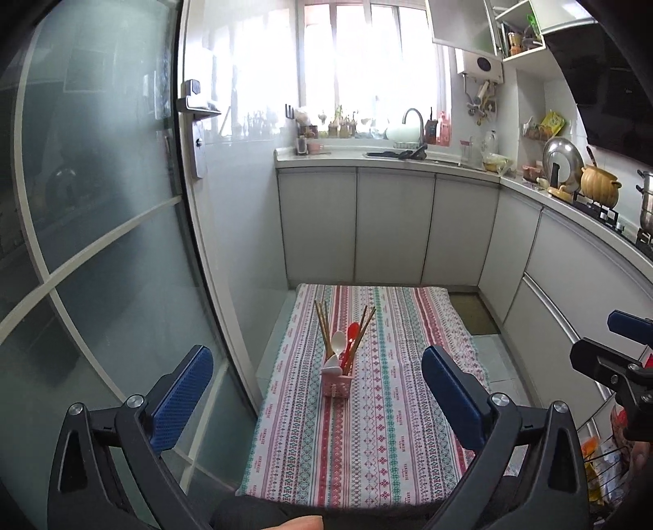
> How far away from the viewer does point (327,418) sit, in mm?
roughly 527 mm
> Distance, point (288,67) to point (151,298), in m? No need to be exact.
roughly 1.63 m
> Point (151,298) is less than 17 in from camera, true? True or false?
true
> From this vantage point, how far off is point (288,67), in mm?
roughly 1189 mm
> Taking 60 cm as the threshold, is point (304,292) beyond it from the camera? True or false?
true
